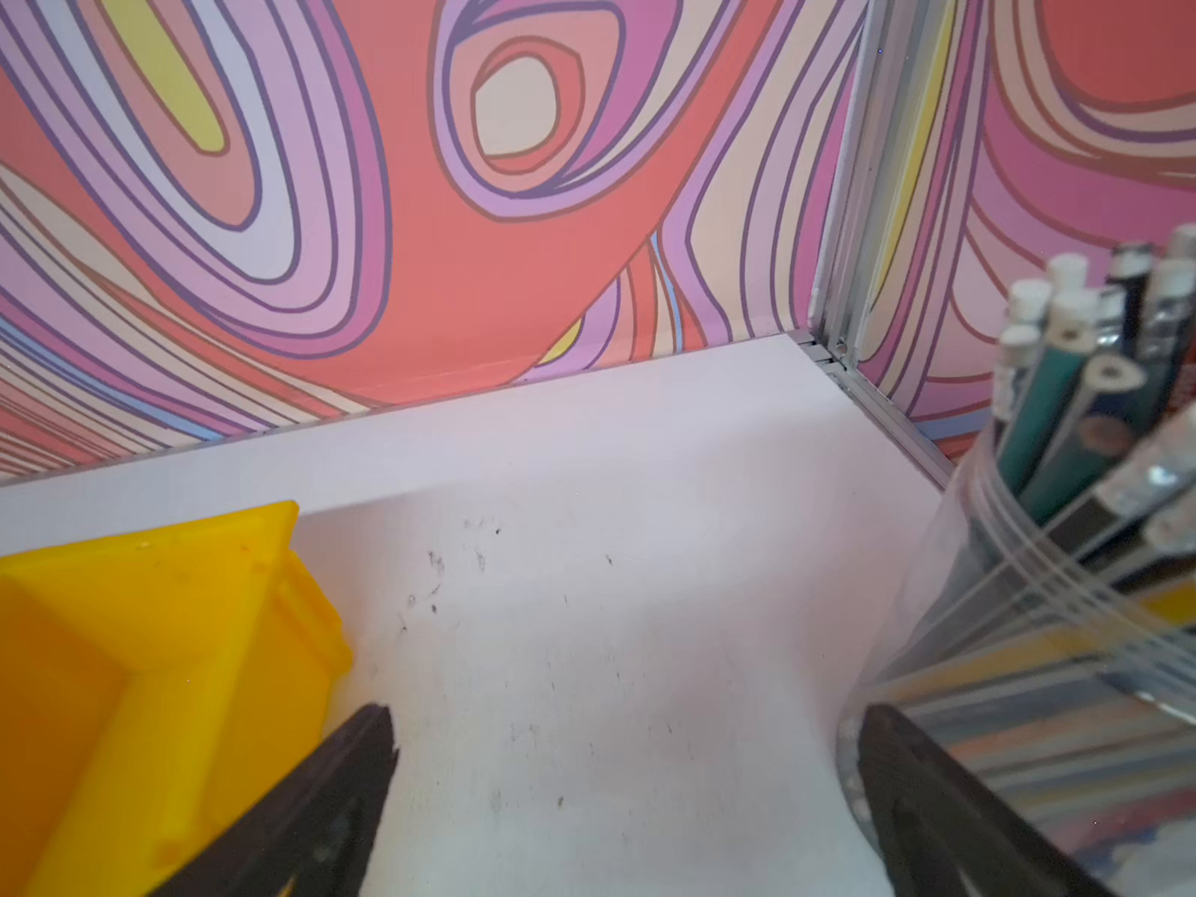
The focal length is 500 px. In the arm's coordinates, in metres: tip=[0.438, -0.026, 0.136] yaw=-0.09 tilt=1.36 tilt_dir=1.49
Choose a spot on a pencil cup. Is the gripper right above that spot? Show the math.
Pencil cup: pixel (1094, 621)
Going straight down, the gripper lands: below the picture
Gap right in the picture ≈ 0.087 m
Gap up in the picture ≈ 0.012 m
Picture right, in the arm's axes = (cos(yaw), sin(yaw)) = (cos(-0.09), sin(-0.09)) = (0.996, -0.090)
Picture up, in the arm's axes = (-sin(yaw), cos(yaw)) = (0.090, 0.996)
Move = gap right × picture right + gap up × picture up = 0.087 × (0.996, -0.090) + 0.012 × (0.090, 0.996) = (0.088, 0.004) m
Target = tip + move = (0.438, -0.026) + (0.088, 0.004) = (0.526, -0.022) m
Length of the move = √(0.088² + 0.004²) = 0.088 m
Lined up (within 0.02 m)? 0.088 ≥ 0.02, so no
